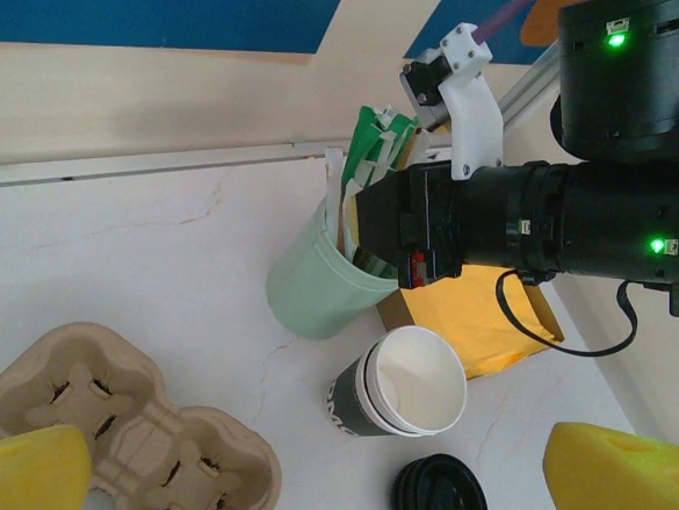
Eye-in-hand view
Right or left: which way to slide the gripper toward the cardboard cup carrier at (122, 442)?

left

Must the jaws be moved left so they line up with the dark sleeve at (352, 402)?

nope

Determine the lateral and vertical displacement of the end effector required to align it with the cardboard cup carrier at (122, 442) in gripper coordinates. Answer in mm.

The gripper should go 134 millimeters to the left and 171 millimeters down.

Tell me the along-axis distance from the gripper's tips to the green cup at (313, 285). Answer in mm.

It's 297 millimeters.

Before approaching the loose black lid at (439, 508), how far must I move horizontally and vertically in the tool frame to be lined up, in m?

The alignment correction needed for the loose black lid at (439, 508) in the gripper's frame is 0.123 meters to the right and 0.317 meters down.

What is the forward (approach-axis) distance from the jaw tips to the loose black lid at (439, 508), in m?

0.229 meters.

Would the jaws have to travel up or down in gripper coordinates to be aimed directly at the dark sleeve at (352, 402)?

In the gripper's own frame, the vertical direction toward the dark sleeve at (352, 402) is down.

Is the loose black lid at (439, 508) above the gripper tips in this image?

Nope.

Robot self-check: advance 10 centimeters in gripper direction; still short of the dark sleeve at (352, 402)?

yep

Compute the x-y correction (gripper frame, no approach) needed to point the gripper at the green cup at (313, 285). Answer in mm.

Aligning the claw with the green cup at (313, 285) in the gripper frame takes 1 millimeter to the right and 111 millimeters down.

